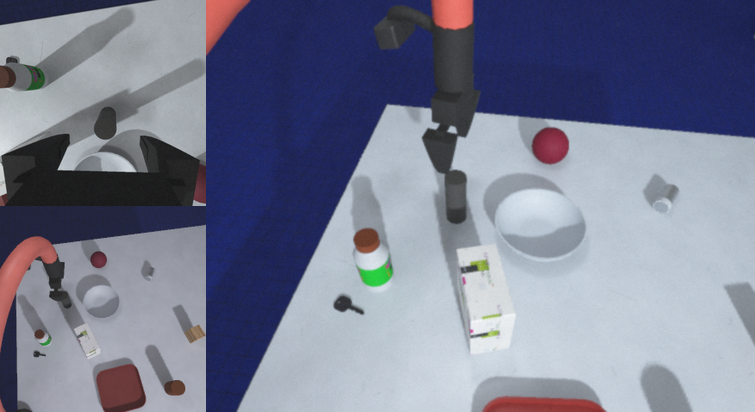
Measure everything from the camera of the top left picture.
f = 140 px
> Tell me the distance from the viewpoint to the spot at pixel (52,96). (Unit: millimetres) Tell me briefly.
The depth is 281 mm.
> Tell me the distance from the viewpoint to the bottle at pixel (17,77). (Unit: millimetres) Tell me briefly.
The depth is 198 mm.
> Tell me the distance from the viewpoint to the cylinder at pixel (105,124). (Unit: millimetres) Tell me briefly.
The depth is 191 mm.
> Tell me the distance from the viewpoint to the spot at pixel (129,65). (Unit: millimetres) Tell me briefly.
The depth is 259 mm.
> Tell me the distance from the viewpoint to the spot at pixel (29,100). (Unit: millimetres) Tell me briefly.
The depth is 286 mm.
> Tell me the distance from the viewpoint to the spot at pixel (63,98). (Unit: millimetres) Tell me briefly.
The depth is 279 mm.
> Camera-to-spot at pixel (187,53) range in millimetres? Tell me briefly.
The depth is 246 mm.
